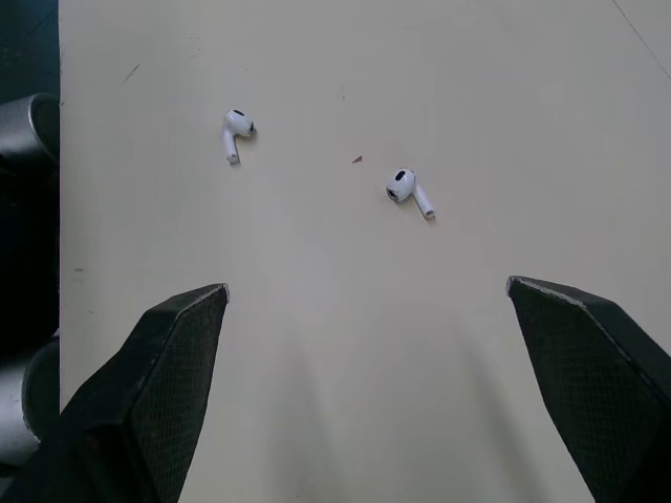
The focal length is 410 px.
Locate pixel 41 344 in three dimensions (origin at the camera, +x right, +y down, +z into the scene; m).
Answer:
(-0.216, 0.067, 0.298)

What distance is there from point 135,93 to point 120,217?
0.273 ft

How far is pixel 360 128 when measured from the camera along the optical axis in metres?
0.243

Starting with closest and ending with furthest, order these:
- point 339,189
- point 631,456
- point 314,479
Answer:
point 631,456
point 314,479
point 339,189

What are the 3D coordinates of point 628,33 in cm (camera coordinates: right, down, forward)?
(20.6, -15.5, 28.6)

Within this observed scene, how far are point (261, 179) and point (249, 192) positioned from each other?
0.033 feet

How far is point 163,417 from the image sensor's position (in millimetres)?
65

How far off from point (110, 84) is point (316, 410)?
22.6 centimetres

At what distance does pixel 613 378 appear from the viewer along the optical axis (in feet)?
0.216

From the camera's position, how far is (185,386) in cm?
7.4

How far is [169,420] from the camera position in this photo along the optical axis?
6.7cm

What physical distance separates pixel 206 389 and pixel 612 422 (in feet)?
0.249

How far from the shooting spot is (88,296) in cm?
19.9

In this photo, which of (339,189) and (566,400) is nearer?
(566,400)

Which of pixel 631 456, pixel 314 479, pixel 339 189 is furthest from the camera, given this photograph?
pixel 339 189

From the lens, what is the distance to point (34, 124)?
347 mm

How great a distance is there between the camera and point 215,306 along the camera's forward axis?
0.310 feet

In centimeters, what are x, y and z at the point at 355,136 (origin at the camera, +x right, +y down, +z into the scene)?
(1.1, -6.8, 24.0)

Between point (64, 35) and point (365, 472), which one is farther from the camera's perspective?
point (64, 35)

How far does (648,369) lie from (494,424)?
11.1 cm

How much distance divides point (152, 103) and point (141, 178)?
52 millimetres

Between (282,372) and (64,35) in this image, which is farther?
(64,35)

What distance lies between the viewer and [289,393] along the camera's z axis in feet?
0.589
